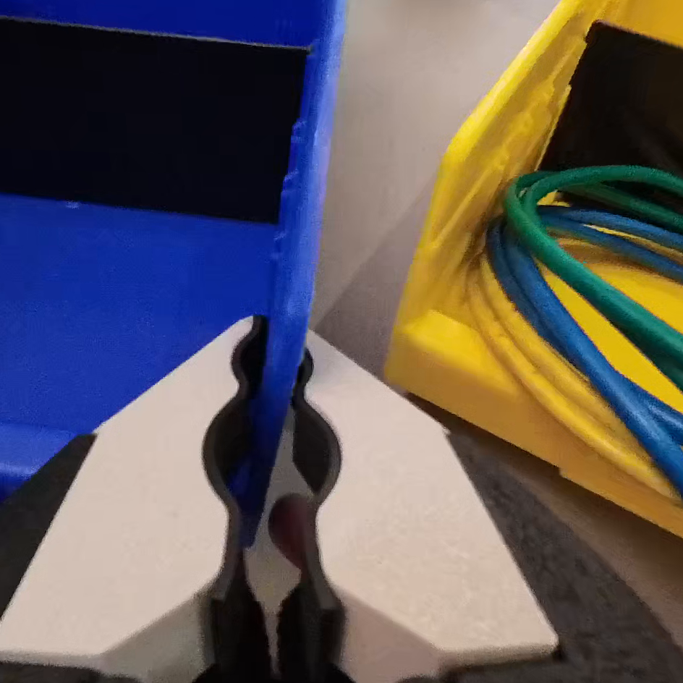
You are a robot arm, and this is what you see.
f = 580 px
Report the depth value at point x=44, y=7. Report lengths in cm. Its depth is about 31.1 centimetres.
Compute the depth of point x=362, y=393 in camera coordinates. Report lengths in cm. About 10.6 centimetres from the camera.
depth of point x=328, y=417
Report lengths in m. It's 0.099 metres away.
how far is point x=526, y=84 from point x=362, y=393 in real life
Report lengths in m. My estimate is 0.119 metres.
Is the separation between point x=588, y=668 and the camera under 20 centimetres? yes
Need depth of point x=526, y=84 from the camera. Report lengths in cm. Roughly 17.9 centimetres from the viewpoint.
